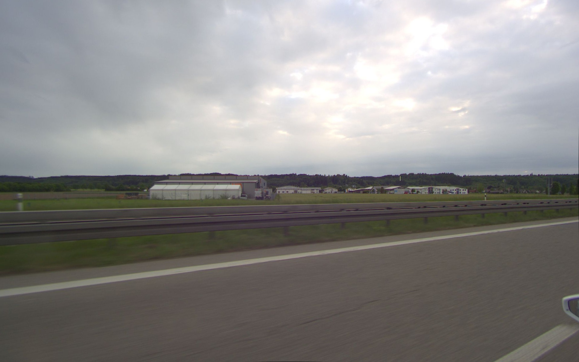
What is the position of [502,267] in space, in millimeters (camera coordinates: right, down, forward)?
(3955, 1514, 5580)

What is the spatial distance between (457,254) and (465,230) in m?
4.31

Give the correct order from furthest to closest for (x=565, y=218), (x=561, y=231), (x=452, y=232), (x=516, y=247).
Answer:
1. (x=565, y=218)
2. (x=561, y=231)
3. (x=452, y=232)
4. (x=516, y=247)

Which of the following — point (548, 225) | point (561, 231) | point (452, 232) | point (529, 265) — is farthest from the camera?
point (548, 225)

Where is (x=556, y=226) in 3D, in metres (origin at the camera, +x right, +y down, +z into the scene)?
(10.29, 1.62, 11.54)

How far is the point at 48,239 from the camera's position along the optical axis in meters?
5.18

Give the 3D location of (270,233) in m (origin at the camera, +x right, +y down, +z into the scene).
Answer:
(-0.57, 1.30, 7.91)

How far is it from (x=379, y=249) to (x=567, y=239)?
6.35 meters

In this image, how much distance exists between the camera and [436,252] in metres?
6.66

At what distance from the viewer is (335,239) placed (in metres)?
7.84

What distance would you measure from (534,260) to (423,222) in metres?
4.74

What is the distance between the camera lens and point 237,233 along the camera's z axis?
799cm

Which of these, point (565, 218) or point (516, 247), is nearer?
point (516, 247)

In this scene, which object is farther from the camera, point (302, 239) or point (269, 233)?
point (269, 233)

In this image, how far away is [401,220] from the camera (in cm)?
1140

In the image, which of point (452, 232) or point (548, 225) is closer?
point (452, 232)

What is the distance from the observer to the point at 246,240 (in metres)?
7.14

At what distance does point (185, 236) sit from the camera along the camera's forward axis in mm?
7101

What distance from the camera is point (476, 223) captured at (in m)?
11.5

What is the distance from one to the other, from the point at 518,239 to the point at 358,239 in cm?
474

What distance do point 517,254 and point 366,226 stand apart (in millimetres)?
3834

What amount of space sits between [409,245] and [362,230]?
1668 mm

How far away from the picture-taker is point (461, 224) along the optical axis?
1095cm
